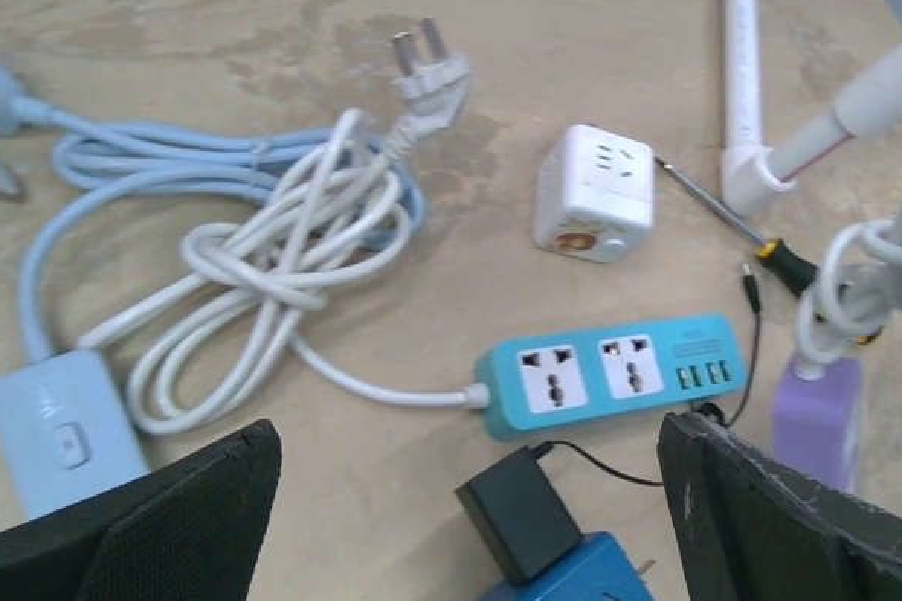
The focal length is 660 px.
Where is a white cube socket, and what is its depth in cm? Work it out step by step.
Location: (594, 189)
Edge pixels: (580, 259), (614, 133)
Apparent span = √((614 - 580)² + (259 - 133)²) = 131 px
Real span ≈ 7.6 cm
Depth = focal length × real span / apparent span = 660 × 7.6 / 131 = 38.3 cm
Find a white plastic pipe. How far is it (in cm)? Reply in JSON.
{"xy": [740, 67], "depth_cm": 49.4}
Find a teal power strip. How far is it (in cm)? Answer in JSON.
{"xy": [606, 372], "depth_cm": 35.9}
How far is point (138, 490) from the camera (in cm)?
9.8
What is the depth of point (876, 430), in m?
0.46
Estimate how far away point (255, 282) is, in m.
0.28
